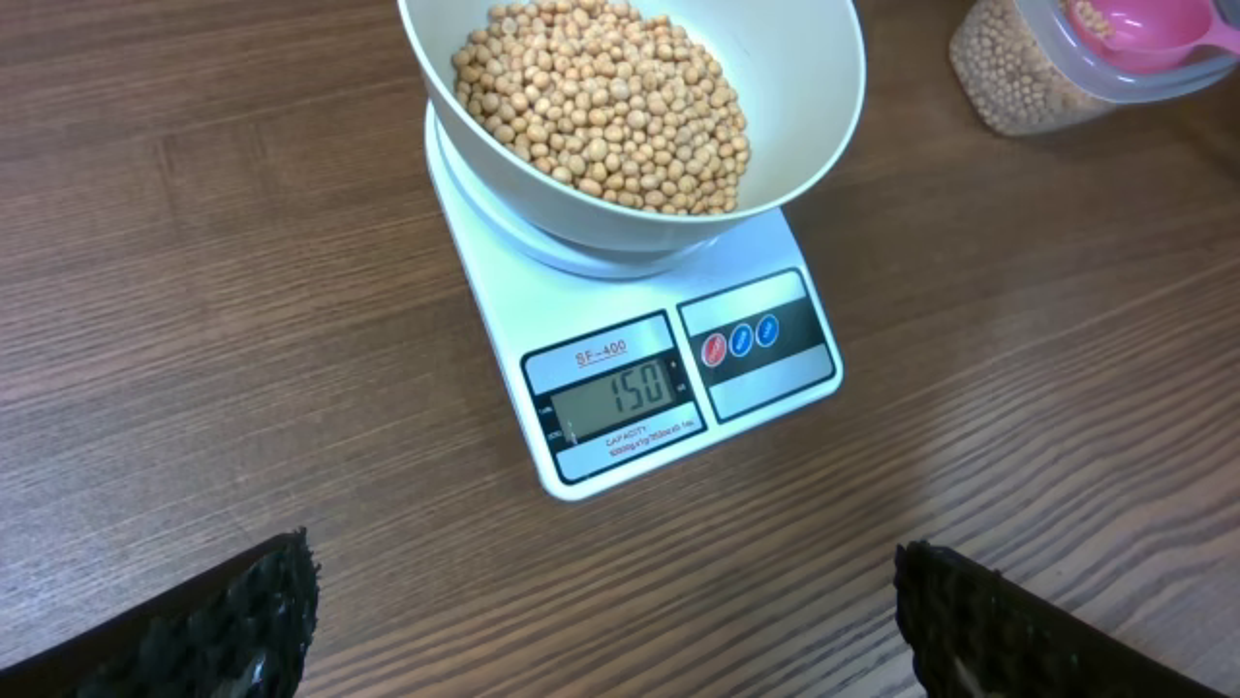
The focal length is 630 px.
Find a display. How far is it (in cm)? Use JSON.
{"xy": [630, 390], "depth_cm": 26.3}
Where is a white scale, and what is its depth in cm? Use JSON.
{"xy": [665, 348], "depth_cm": 27.1}
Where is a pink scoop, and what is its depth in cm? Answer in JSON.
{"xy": [1144, 39], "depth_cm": 34.8}
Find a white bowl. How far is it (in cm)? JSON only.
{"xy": [785, 47], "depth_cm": 26.3}
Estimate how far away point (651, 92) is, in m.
0.260
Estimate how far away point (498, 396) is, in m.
0.267
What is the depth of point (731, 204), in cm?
26.0
